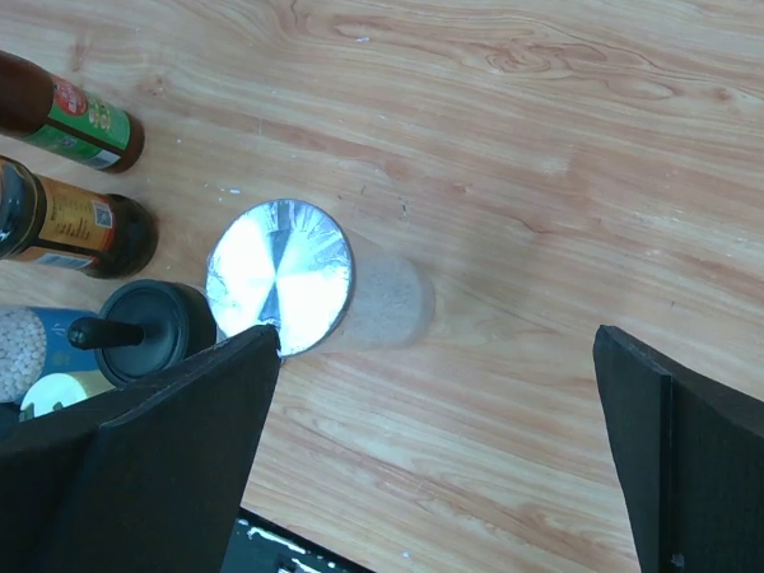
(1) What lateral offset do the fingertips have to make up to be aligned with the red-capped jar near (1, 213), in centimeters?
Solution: 25.5 centimeters to the left.
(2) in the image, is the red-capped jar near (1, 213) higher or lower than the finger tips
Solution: The red-capped jar near (1, 213) is higher in the image.
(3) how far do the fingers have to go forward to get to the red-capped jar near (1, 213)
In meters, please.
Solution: I'd say 0.141 meters.
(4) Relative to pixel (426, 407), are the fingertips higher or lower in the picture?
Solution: The fingertips are higher in the picture.
